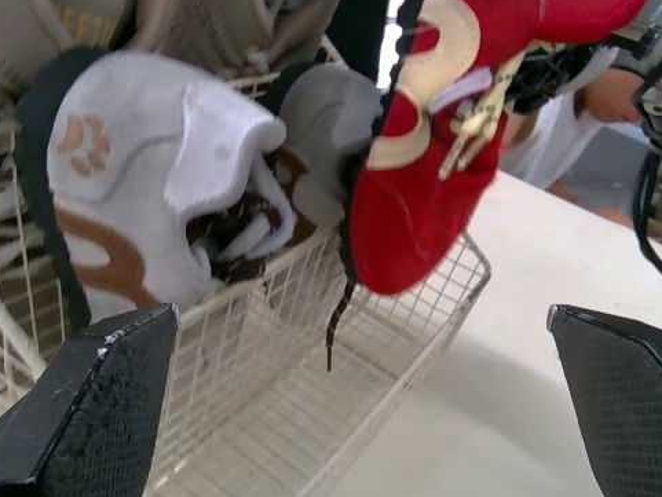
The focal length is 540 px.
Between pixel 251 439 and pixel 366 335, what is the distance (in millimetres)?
127

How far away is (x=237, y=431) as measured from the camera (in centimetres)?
31.4

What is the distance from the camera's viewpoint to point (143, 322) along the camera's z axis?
0.082 m

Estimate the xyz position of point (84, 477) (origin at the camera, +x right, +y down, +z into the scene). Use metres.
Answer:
(-0.029, 0.027, 0.062)

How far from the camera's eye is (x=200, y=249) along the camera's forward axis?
17.1cm

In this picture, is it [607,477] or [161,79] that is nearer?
[607,477]

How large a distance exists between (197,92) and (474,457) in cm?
29.8

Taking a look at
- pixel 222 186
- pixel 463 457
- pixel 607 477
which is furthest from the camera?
pixel 463 457

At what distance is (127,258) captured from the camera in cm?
15.8

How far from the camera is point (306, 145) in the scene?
25.8 cm

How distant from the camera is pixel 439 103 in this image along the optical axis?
0.173 meters

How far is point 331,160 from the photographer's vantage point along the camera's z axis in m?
0.257

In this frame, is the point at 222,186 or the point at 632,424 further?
the point at 222,186

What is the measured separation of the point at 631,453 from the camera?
0.076 m

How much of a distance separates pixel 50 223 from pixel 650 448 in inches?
6.27

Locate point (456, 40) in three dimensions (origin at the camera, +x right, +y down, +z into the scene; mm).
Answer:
(38, -62, 167)

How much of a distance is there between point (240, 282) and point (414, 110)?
0.085m

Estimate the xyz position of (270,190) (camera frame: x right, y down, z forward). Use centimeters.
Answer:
(-2.1, -2.0, 18.6)

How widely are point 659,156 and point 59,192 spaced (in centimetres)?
35.0

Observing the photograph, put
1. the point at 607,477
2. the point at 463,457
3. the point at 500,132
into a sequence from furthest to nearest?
the point at 463,457, the point at 500,132, the point at 607,477

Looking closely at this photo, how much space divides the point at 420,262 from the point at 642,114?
0.206 meters

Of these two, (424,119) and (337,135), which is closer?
(424,119)

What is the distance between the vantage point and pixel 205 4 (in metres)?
0.236
